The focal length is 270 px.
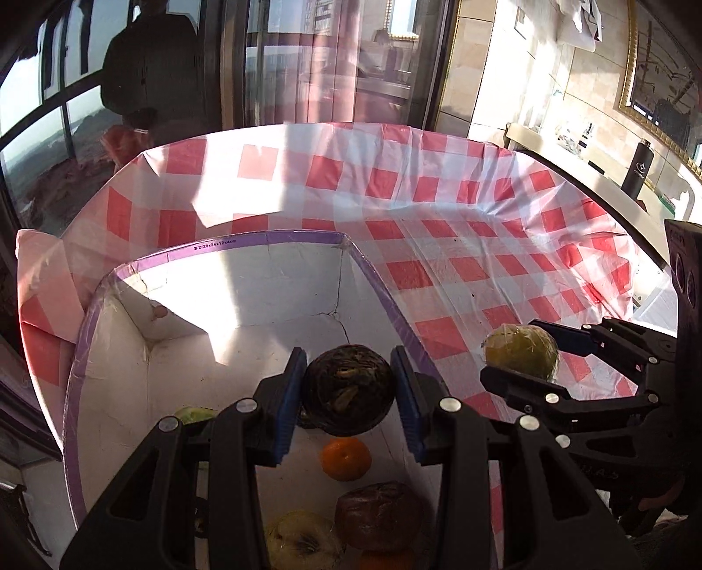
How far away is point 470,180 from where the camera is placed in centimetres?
52.1

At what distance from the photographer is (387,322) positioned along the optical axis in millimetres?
205

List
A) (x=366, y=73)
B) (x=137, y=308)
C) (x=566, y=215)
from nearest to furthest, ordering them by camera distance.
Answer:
(x=137, y=308), (x=566, y=215), (x=366, y=73)

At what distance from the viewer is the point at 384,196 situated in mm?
488

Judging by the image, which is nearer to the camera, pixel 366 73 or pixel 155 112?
pixel 155 112

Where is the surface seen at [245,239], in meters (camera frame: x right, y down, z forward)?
(-0.093, -0.044, 0.227)

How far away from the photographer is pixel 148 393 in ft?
0.71

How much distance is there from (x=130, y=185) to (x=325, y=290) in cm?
29.7

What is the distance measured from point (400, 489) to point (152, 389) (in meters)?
0.26

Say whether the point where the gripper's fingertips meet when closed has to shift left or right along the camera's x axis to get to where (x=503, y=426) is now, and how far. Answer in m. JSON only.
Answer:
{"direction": "right", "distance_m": 0.048}

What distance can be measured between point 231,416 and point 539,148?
898mm

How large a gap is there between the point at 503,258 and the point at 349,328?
1.163 ft

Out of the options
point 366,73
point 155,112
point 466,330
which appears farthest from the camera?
point 366,73

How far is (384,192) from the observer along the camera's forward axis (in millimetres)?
483

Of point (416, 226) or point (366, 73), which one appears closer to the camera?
point (416, 226)

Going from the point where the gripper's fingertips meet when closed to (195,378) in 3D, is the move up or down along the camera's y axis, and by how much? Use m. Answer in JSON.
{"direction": "down", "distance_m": 0.061}

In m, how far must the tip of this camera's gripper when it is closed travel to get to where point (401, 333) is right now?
0.07

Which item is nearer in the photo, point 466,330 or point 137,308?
point 137,308

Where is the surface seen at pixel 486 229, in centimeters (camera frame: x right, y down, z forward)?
(29.4, -12.7, 52.0)

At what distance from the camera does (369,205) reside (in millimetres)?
487

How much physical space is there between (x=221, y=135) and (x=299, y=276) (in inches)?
9.85

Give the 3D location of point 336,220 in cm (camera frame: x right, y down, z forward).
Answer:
(-2.4, -11.8, 46.0)

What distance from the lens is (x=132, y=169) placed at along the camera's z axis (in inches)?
9.79

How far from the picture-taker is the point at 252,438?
65mm

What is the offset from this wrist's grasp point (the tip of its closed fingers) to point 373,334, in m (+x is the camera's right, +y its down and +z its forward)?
(0.021, 0.005, 0.104)

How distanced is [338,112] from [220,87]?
0.39 m

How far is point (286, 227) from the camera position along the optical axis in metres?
0.42
